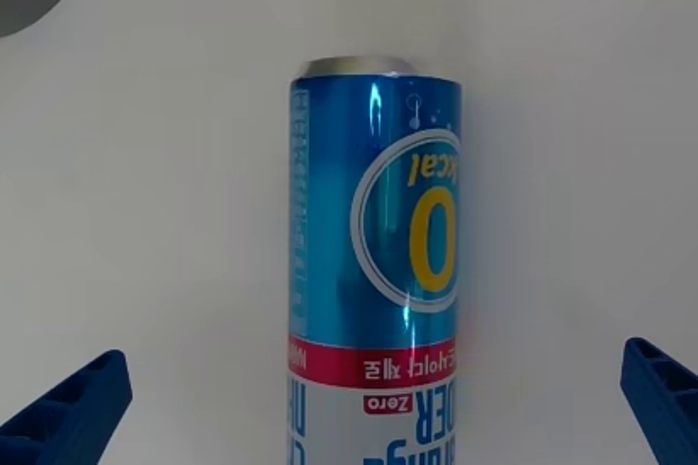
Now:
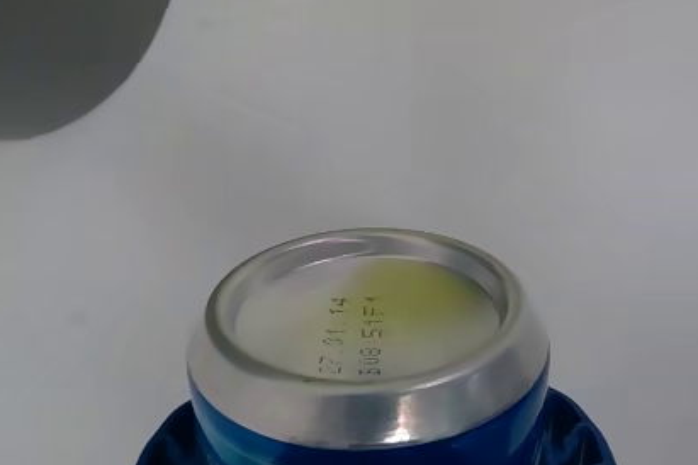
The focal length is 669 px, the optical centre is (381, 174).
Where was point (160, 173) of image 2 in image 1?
[128, 40]
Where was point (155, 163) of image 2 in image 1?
[122, 32]
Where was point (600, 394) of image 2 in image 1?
[550, 178]
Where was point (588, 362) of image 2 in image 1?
[535, 148]
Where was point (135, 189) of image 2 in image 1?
[108, 59]
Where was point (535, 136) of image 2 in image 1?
out of view
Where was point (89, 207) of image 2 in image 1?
[72, 84]
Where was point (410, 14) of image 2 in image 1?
out of view
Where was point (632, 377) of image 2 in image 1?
[581, 156]
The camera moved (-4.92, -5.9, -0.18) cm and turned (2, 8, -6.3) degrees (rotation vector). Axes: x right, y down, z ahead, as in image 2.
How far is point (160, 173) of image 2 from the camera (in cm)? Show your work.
In image 1: (128, 40)
Lens distortion: small
Without the rotation = (128, 40) rotated by (-2, -8, 6.3) degrees = (33, 23)
Parallax in y = 23 - 173 = -150 px
Pixels from centre = 23 - 174 = -151 px
Depth = (focal length × move down - pixels from centre × move ahead) / parallax = (669 × (-5.9) - (-151) × (-0.18)) / (-150) = (-3947.1 - 27.18) / (-150) = -3974.28 / (-150) = 26.5 cm
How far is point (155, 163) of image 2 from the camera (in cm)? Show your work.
In image 1: (122, 32)
Lens distortion: small
Without the rotation = (122, 32) rotated by (-2, -8, 6.3) degrees = (28, 13)
Parallax in y = 13 - 163 = -150 px
Pixels from centre = 13 - 174 = -161 px
Depth = (focal length × move down - pixels from centre × move ahead) / parallax = (669 × (-5.9) - (-161) × (-0.18)) / (-150) = (-3947.1 - 28.98) / (-150) = -3976.08 / (-150) = 26.5 cm
